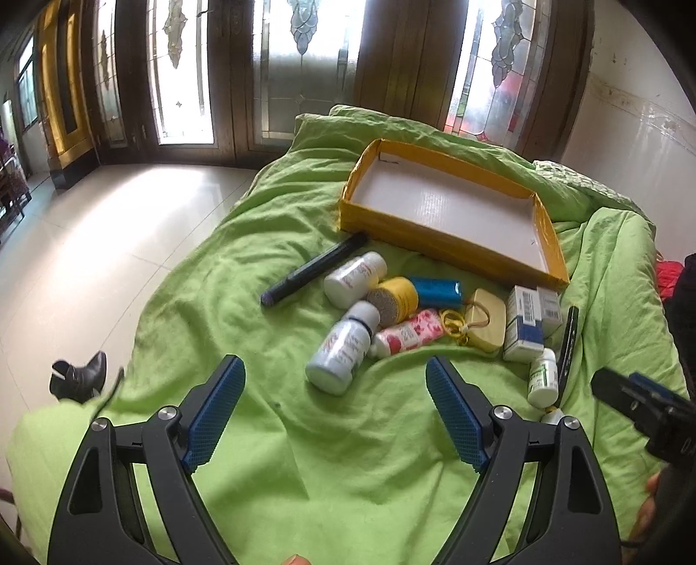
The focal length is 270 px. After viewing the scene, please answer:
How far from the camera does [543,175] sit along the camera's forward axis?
0.44m

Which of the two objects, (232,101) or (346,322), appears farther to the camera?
(232,101)

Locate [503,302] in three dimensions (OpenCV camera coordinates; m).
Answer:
(0.187, 0.019, 0.254)

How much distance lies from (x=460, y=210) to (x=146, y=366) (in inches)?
17.51

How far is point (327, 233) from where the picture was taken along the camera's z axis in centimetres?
30.8

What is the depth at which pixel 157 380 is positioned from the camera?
0.558ft

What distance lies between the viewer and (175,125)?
1244 mm

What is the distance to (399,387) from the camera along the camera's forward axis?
0.20m

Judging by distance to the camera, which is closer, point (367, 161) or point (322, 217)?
point (322, 217)

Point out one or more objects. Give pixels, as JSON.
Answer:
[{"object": "white charger", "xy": [551, 416]}]

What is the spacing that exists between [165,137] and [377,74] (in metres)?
1.39

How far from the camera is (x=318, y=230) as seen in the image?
308 mm

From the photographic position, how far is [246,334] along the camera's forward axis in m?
0.21

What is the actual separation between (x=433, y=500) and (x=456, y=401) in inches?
5.22

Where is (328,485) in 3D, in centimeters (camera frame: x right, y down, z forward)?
(-0.5, 13.8, 14.8)

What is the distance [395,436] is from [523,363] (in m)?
0.17

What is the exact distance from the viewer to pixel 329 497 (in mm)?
140

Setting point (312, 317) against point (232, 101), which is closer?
point (312, 317)
